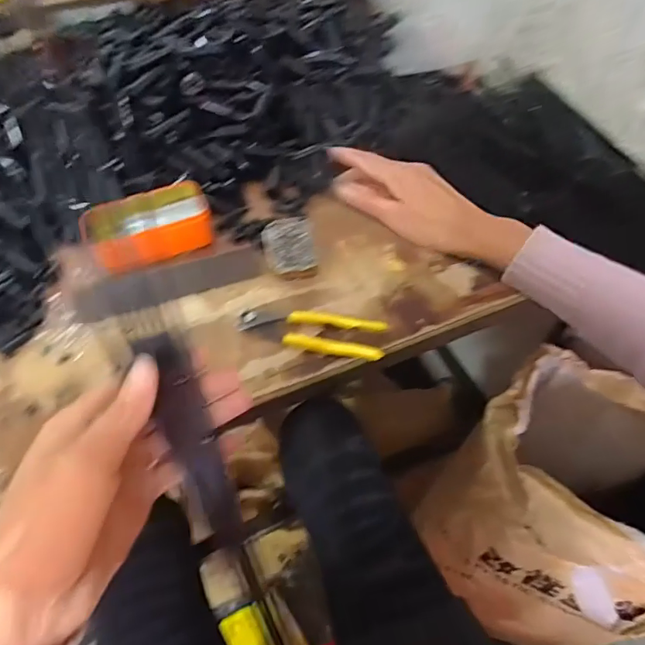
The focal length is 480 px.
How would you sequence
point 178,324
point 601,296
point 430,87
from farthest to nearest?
point 430,87, point 178,324, point 601,296

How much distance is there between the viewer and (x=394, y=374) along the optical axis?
51.62 inches

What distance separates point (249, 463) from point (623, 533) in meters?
0.724

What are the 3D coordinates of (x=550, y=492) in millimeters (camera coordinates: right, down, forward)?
(271, 202, 565)

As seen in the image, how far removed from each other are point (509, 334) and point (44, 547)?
3.077ft

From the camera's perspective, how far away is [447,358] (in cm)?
118.6

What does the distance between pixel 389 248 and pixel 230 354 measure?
0.798 ft

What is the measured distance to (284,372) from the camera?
51.8 cm

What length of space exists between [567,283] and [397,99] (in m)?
0.521

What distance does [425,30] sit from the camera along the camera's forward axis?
0.804 meters

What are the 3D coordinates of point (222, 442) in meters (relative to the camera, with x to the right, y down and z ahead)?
(-0.222, 0.267, 1.049)

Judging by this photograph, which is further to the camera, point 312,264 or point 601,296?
point 312,264

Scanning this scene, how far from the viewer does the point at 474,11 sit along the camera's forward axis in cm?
73.8

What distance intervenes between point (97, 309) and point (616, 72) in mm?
667

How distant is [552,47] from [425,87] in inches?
8.20

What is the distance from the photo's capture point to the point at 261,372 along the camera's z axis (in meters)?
0.511

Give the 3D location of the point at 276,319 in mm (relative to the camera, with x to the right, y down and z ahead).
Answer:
(-53, -3, 545)

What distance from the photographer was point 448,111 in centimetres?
72.8

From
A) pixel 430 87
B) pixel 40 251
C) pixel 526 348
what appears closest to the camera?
pixel 40 251

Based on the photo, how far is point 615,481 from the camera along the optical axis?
75.1 cm

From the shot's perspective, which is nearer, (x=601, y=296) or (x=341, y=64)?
(x=601, y=296)

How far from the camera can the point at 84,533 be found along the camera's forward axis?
207 millimetres

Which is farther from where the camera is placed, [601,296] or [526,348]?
[526,348]
